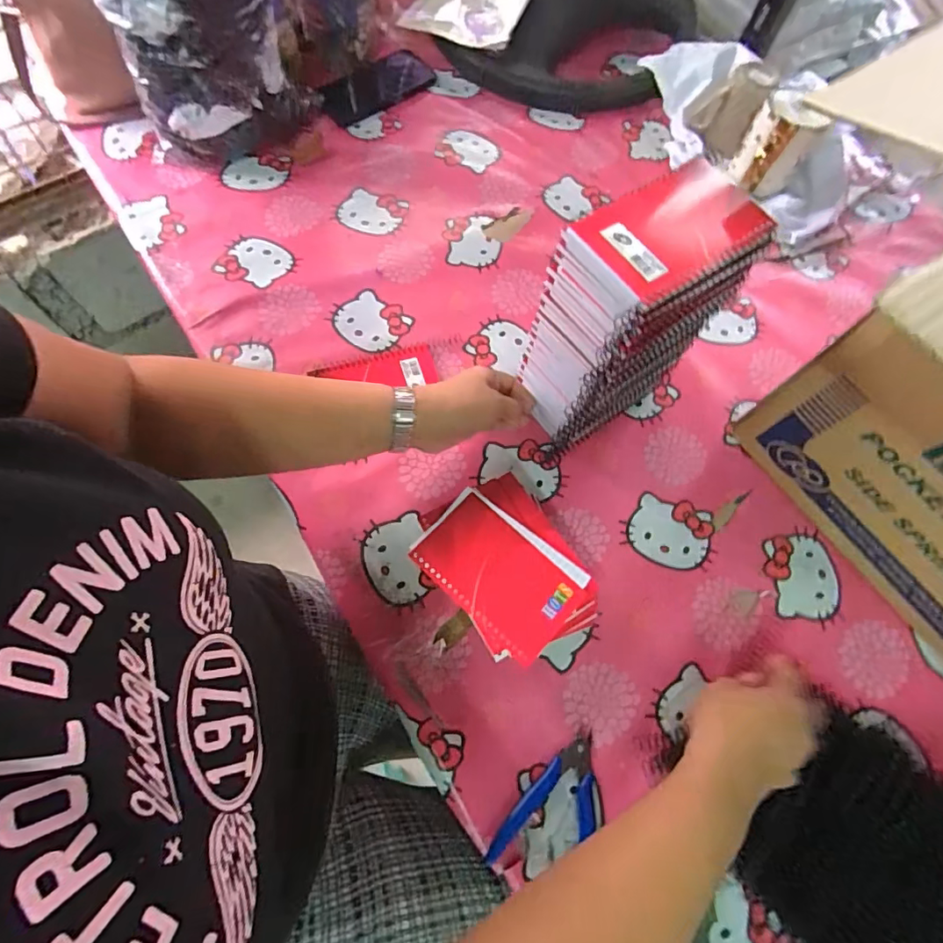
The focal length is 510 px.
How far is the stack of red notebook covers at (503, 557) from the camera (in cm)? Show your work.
Edge pixels: (458, 495), (572, 634)
Actual size ≈ 15.9 cm
Size in pixels = sqrt((572 - 458)^2 + (634 - 495)^2) = 180 px
Depth = focal length * actual size / size in pixels = 510 * 15.9 / 180 = 45.0 cm
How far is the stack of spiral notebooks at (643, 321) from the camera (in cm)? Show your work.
Edge pixels: (756, 202), (547, 450)
Actual size ≈ 28.6 cm
Size in pixels = sqrt((756 - 547)^2 + (450 - 202)^2) = 324 px
Depth = focal length * actual size / size in pixels = 510 * 28.6 / 324 = 45.0 cm
